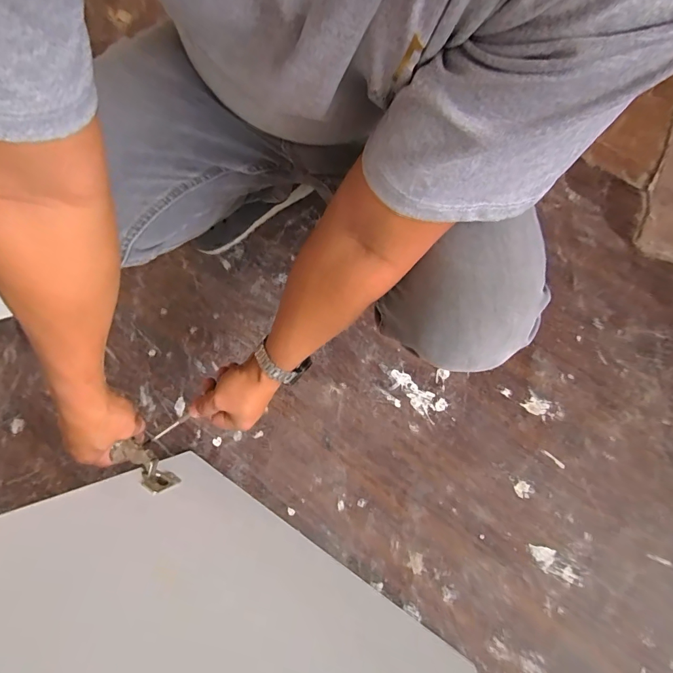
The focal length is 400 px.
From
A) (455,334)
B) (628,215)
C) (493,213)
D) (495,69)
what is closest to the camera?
(495,69)

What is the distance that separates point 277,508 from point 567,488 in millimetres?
431

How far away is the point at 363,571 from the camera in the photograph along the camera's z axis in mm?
572

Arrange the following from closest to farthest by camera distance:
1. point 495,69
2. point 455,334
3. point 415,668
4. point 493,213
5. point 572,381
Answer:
point 495,69
point 493,213
point 455,334
point 415,668
point 572,381

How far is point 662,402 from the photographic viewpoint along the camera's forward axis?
2.087ft

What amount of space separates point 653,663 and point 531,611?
16.5 cm

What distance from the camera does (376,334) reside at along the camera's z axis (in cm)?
66.7

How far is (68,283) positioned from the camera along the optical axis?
30.8 centimetres

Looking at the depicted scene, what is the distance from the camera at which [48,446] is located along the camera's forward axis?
63.1 cm

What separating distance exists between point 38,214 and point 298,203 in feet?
1.648

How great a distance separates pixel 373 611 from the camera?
21.36 inches

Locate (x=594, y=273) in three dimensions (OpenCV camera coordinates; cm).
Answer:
(44.7, -11.0, 68.7)

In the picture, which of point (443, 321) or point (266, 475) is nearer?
point (443, 321)

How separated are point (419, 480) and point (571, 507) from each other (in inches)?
8.87

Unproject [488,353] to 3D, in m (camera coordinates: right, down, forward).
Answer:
(0.126, 0.014, 0.328)

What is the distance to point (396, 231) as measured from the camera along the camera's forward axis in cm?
30.0

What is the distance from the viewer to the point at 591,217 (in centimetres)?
72.0

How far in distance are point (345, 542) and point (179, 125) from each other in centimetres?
57.1

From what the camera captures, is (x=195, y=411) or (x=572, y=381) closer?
(x=195, y=411)

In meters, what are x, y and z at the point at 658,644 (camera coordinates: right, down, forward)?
(0.443, 0.423, 0.544)

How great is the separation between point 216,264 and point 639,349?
0.737 metres

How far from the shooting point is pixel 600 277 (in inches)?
26.94

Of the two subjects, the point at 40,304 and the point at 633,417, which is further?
the point at 633,417
